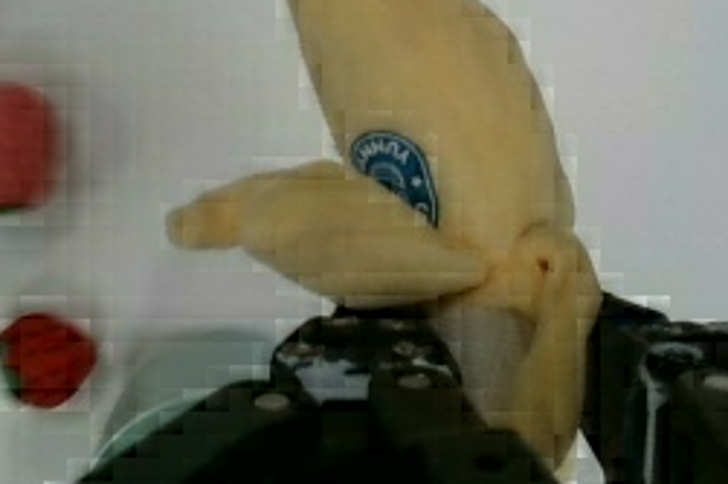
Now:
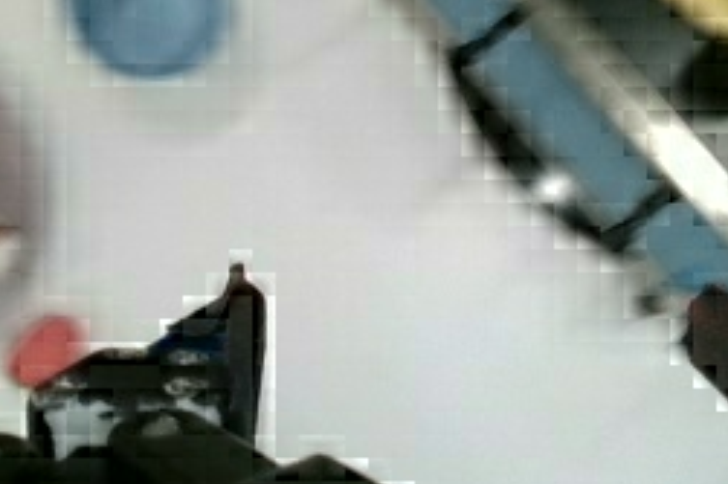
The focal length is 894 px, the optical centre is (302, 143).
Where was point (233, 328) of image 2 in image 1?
on the gripper
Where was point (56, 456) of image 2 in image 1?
on the gripper
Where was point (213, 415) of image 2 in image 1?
on the gripper
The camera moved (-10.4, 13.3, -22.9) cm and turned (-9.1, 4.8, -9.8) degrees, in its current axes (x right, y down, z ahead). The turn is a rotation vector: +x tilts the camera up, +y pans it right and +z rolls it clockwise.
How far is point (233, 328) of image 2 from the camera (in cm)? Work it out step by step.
In image 1: it moves with the camera, so can't triangulate
Estimated depth: about 13.2 cm
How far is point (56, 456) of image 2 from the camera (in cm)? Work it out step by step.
In image 1: it moves with the camera, so can't triangulate
Estimated depth: about 10.3 cm
